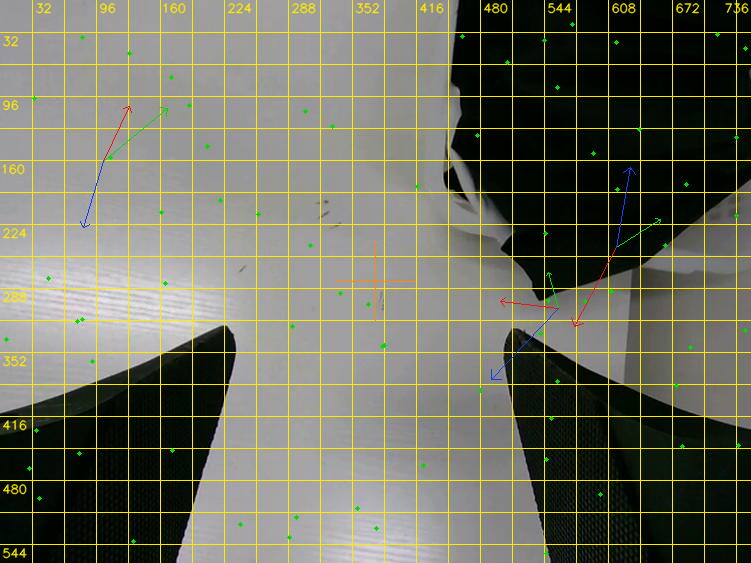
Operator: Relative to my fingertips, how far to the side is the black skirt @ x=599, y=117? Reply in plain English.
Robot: Best guess: 0.137 metres right.
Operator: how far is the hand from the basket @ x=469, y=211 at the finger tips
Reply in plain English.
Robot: 0.178 metres.
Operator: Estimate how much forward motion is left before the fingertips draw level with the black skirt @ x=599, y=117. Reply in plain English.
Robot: 0.179 metres along the approach axis.
